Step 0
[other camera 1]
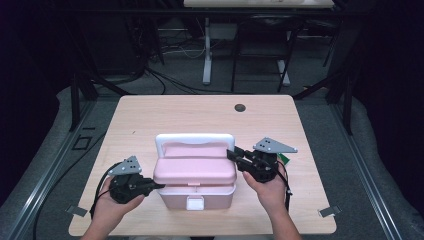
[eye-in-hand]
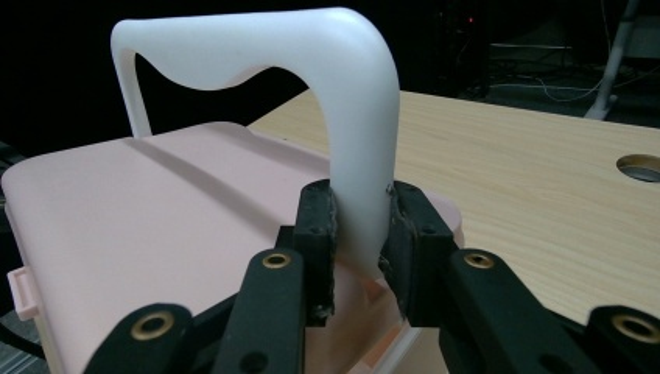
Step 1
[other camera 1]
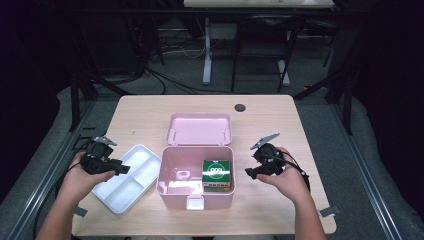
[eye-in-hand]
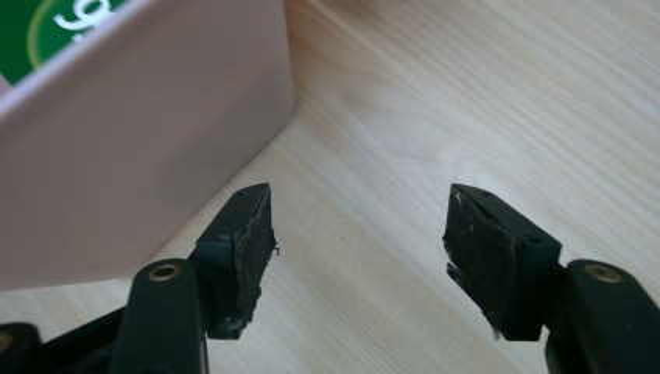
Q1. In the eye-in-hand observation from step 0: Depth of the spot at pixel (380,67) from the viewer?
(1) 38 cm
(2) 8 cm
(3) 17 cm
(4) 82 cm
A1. (2)

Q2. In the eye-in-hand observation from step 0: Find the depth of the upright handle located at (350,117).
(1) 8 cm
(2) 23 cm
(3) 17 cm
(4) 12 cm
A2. (1)

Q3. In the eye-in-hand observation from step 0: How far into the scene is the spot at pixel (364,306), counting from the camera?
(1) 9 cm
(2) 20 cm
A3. (1)

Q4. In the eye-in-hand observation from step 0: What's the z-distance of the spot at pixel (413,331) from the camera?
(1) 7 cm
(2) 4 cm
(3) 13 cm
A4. (3)

